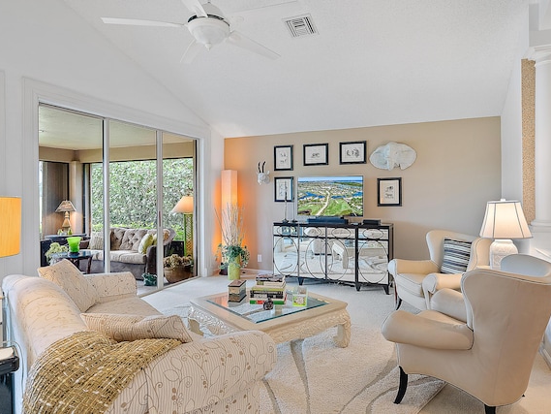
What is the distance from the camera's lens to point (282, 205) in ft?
19.1

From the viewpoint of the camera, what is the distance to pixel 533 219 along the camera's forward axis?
10.6 feet

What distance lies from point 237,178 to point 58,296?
438 cm

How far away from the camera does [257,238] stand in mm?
6052

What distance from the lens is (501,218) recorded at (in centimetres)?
295

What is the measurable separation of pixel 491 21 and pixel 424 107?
1471 millimetres

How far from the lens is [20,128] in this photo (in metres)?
3.32

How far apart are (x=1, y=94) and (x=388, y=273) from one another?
14.6 ft

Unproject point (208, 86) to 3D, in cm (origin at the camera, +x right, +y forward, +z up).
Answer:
(-86, 476, 155)

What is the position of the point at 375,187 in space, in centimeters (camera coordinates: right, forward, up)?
(143, 521, 28)

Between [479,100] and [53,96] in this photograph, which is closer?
[53,96]

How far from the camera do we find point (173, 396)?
1226mm

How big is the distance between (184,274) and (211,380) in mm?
4338

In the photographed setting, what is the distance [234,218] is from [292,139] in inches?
62.4

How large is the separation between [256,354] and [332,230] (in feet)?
11.7

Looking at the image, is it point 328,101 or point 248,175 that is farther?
point 248,175

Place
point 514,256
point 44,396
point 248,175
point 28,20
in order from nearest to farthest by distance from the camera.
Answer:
point 44,396 → point 514,256 → point 28,20 → point 248,175

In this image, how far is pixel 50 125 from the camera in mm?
3723

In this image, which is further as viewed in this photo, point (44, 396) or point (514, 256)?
point (514, 256)

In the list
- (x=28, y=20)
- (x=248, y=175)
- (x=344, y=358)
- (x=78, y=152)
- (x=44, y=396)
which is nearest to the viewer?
(x=44, y=396)

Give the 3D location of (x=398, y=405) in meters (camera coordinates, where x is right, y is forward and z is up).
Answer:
(0.72, 2.14, -1.17)

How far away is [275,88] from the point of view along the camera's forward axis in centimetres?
466

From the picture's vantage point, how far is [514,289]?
5.56 ft
